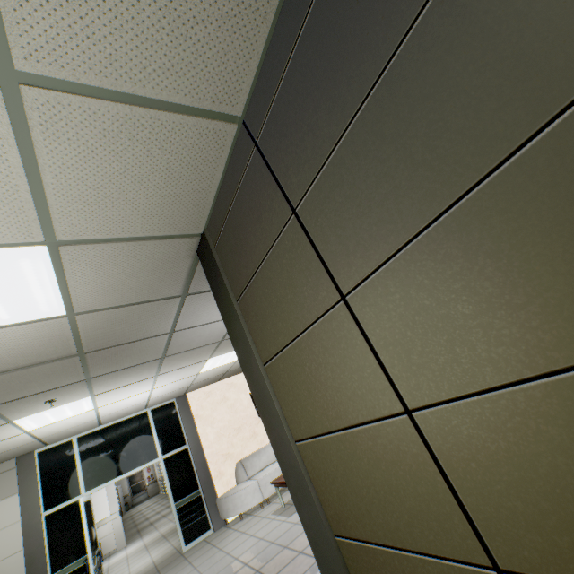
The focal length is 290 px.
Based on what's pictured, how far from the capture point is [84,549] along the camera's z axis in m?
5.88

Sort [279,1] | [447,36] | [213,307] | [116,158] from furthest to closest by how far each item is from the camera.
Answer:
[213,307]
[116,158]
[279,1]
[447,36]

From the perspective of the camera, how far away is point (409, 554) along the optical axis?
1.18 m

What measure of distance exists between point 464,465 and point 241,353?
149 centimetres

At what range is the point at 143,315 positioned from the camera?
3111mm

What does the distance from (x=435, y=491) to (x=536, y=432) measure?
46 cm

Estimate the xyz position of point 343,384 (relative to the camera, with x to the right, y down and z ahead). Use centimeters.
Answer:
(26, 45, 133)

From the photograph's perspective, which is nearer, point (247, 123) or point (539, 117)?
point (539, 117)

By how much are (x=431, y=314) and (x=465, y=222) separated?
30 centimetres

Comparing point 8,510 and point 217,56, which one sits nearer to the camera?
point 217,56

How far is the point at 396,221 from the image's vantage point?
38.9 inches

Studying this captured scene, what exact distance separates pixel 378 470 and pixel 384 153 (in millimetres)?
1281

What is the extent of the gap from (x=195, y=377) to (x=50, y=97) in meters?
6.56

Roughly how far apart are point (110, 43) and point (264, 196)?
865mm

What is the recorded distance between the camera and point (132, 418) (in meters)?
7.38

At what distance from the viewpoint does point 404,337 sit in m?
1.04

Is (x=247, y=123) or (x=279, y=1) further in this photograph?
(x=247, y=123)

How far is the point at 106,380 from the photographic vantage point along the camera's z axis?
4.39 m

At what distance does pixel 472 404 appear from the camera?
885mm

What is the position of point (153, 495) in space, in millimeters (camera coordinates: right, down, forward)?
(-11587, 18141, 24969)

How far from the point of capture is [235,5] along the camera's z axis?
1.18 m

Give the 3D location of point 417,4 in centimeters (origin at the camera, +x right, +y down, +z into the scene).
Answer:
(38, -82, 83)

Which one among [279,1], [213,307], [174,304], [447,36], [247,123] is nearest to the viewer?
[447,36]
